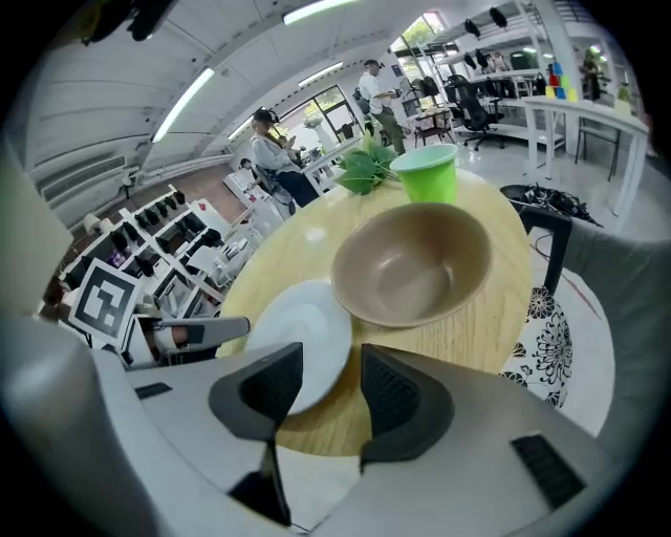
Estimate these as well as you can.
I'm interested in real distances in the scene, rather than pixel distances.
Measure pixel (222, 235) to pixel (308, 193), straight line.
Answer: Roughly 196 centimetres.
How far away from the viewer does pixel (222, 235) sit?
Answer: Roughly 242 centimetres.
Distance of pixel (450, 162) from the lens?
Answer: Roughly 11 centimetres.
